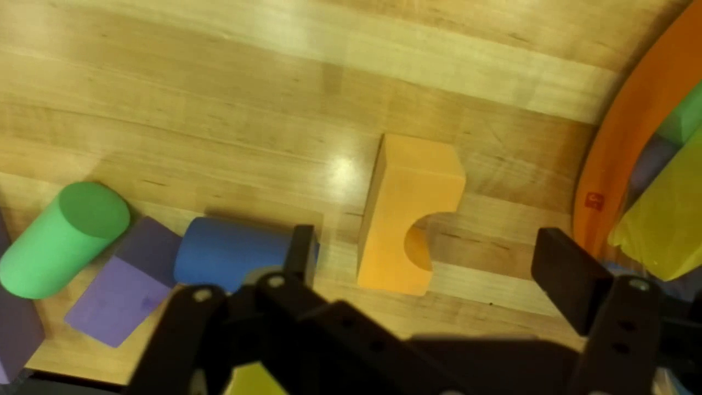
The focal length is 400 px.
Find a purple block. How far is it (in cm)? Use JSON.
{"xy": [118, 302], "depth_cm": 23.3}
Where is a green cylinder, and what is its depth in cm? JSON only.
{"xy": [63, 238], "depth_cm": 21.0}
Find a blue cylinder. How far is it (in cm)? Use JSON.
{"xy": [233, 252], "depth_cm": 21.6}
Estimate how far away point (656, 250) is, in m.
0.166
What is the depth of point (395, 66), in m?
0.195
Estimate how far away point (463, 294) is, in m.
0.268
